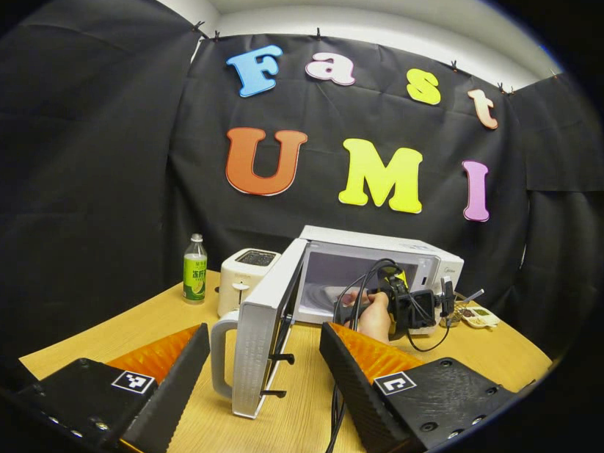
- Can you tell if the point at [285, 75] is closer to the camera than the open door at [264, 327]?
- No.
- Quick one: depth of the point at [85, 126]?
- 42.0 cm.
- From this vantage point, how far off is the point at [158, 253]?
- 80.5 cm.
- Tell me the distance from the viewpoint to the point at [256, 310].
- 17.3 cm.
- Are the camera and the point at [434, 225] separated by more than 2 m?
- No.
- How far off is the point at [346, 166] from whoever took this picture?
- 85.2 cm.
